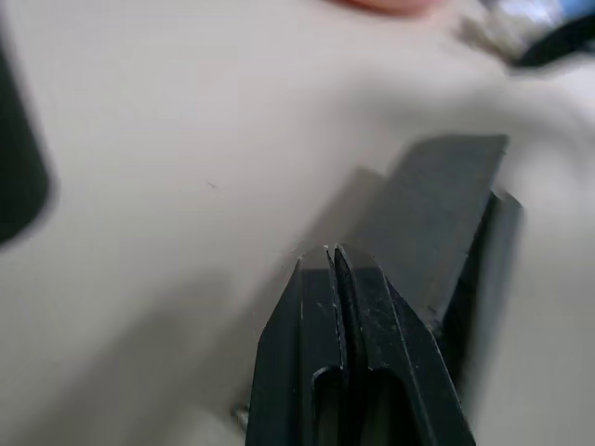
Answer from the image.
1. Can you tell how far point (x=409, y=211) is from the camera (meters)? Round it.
0.15 m.
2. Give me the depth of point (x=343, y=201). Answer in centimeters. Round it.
19 cm.
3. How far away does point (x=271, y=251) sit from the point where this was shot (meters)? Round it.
0.16 m.
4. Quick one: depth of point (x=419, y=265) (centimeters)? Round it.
12 cm.
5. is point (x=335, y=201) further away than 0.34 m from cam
No.
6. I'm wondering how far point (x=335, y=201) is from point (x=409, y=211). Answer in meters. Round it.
0.05 m.
